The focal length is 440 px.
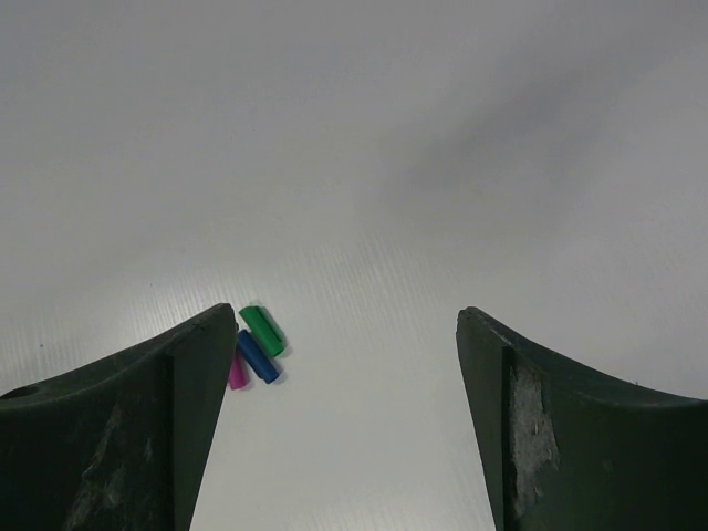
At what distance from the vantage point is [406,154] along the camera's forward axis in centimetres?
31.8

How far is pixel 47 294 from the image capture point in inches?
14.21

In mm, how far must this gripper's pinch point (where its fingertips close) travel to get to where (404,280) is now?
156

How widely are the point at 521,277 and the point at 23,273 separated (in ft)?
1.33

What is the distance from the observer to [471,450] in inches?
10.72

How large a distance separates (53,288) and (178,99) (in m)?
0.19

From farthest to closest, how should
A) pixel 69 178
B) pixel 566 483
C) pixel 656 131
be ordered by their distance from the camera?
pixel 69 178 > pixel 656 131 > pixel 566 483

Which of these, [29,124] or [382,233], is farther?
[29,124]

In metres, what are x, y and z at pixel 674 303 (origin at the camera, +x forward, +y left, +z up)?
(0.264, -0.191, -0.025)

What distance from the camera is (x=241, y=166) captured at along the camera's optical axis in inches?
13.58

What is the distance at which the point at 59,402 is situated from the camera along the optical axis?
0.07 meters

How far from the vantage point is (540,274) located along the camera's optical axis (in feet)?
0.93

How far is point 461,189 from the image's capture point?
305 millimetres

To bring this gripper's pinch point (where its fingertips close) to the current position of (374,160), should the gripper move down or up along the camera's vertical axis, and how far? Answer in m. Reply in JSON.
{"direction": "up", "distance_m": 0.092}

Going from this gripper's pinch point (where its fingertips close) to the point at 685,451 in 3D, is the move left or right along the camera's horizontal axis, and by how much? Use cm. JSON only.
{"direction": "right", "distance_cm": 3.9}

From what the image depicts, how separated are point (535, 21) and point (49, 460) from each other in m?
0.37

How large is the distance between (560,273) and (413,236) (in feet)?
0.33

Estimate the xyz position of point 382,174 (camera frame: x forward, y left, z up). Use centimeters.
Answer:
(31.9, -1.4, 6.5)

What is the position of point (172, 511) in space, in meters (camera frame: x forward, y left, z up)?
(0.100, 0.044, -0.058)

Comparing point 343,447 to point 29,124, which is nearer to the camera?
point 343,447

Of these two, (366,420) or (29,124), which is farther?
(29,124)

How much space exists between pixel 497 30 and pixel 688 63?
0.423 ft

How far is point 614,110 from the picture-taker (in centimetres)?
29.3

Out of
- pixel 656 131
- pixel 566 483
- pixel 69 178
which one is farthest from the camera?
pixel 69 178

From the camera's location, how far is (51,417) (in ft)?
0.20

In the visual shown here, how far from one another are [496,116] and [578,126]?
0.06 m

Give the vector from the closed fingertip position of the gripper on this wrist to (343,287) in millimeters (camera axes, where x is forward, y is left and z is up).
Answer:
(160, 10, -1)
